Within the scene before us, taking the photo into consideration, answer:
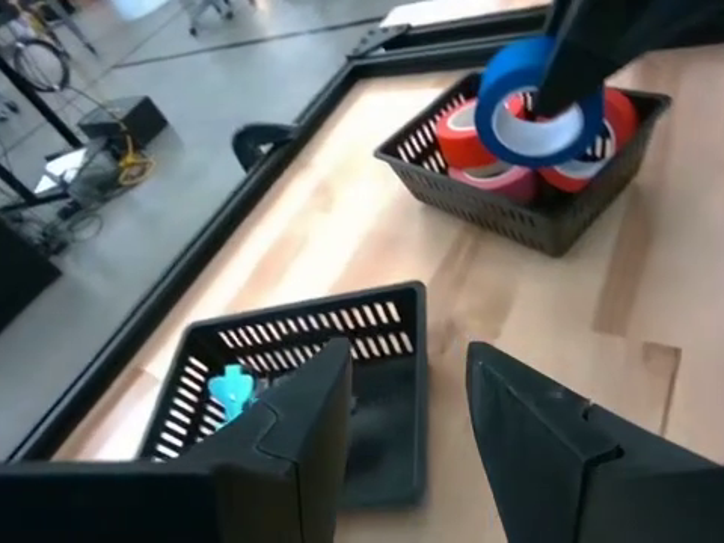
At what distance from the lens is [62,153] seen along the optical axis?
9.645 ft

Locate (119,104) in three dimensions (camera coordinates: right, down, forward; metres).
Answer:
(-1.478, -1.018, 2.982)

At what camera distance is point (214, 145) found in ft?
8.68

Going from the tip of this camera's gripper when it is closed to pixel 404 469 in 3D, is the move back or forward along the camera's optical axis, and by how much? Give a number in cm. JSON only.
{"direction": "forward", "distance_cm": 13.9}

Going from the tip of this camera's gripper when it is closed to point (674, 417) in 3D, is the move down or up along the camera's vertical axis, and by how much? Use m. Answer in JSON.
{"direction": "down", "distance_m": 0.046}

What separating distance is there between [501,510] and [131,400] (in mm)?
342

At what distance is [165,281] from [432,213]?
230mm

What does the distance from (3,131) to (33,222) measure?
1.22 metres

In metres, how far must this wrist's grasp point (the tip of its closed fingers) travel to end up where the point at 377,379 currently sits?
0.19

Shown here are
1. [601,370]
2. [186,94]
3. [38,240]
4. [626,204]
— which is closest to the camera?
[601,370]

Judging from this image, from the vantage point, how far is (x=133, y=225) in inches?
94.54

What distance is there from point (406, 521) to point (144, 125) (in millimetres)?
3192

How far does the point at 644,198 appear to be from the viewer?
30.4cm

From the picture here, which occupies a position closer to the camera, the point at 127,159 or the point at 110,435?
the point at 110,435

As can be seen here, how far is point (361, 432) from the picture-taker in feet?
0.89

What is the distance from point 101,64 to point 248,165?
14.822 feet

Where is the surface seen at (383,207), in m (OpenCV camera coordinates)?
(0.018, -0.052, 0.397)

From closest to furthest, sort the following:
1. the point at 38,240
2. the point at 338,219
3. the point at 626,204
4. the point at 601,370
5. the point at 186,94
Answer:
the point at 601,370, the point at 626,204, the point at 338,219, the point at 38,240, the point at 186,94

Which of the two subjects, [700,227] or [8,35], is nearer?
[700,227]

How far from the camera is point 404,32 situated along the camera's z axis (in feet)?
1.87

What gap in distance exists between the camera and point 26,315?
2.22 meters

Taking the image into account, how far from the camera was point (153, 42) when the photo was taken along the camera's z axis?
13.937 feet

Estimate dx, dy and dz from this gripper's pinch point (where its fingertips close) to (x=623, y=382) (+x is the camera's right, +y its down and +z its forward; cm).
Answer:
(11.7, 3.4, 12.7)

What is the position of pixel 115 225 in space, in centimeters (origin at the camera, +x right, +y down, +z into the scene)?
(-124.8, -23.3, 247.1)

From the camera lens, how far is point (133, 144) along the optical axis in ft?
9.49

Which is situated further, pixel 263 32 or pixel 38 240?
pixel 263 32

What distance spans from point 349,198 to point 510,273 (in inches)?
6.66
